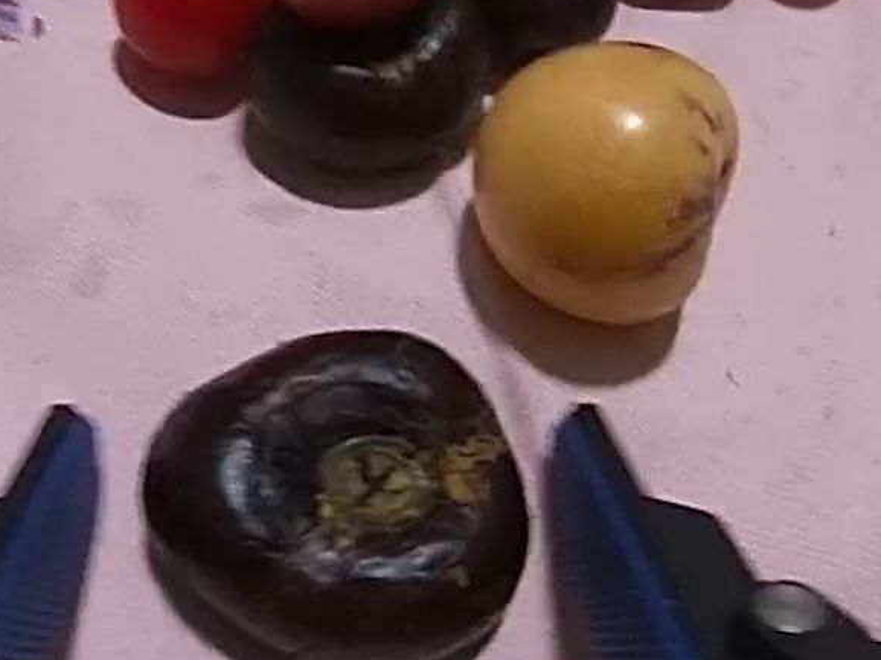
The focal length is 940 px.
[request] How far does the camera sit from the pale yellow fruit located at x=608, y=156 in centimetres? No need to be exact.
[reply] 12
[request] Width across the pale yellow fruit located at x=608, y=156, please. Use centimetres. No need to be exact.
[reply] 3
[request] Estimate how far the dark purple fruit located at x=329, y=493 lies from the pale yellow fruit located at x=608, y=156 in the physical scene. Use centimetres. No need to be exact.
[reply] 5
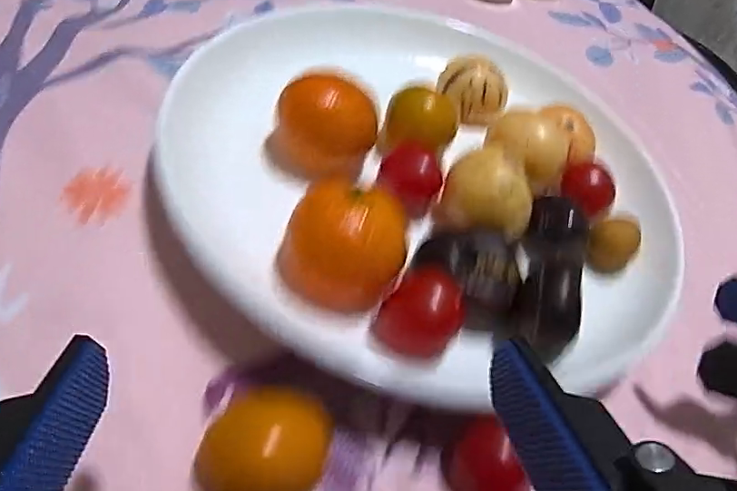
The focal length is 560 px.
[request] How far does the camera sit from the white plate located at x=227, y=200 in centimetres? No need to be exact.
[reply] 24
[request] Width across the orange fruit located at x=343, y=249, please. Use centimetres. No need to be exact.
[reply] 4
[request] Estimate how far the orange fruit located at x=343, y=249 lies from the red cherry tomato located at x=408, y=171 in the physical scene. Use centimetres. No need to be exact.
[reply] 6
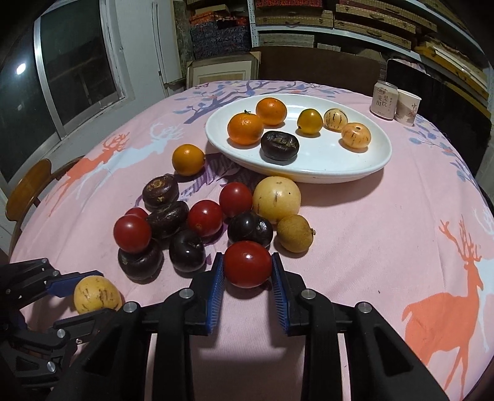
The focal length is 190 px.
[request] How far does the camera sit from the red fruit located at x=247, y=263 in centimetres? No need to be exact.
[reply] 11
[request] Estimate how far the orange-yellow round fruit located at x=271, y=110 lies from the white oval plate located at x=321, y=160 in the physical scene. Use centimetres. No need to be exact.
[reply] 11
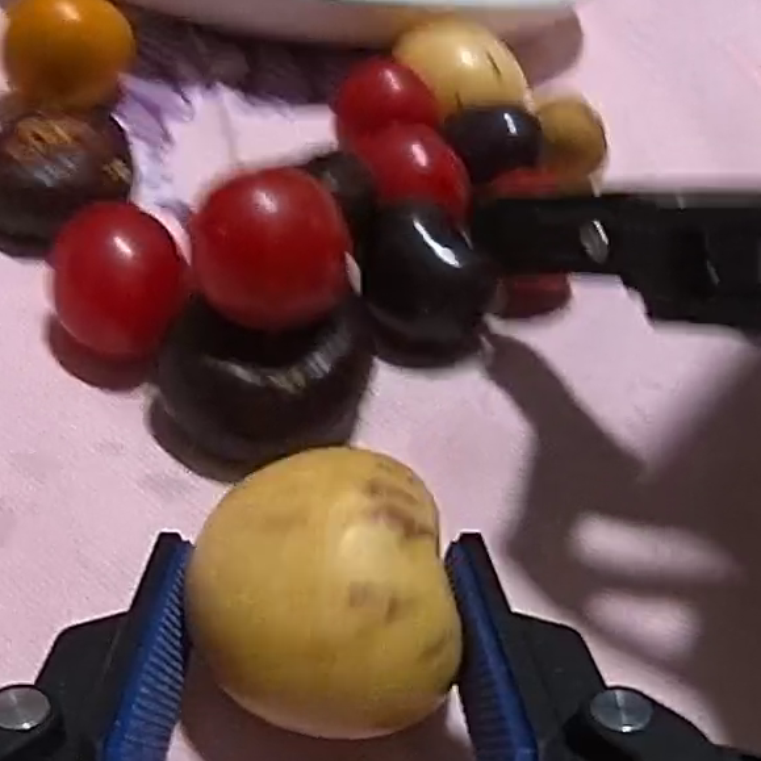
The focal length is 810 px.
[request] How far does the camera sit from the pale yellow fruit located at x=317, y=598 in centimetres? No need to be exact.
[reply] 9
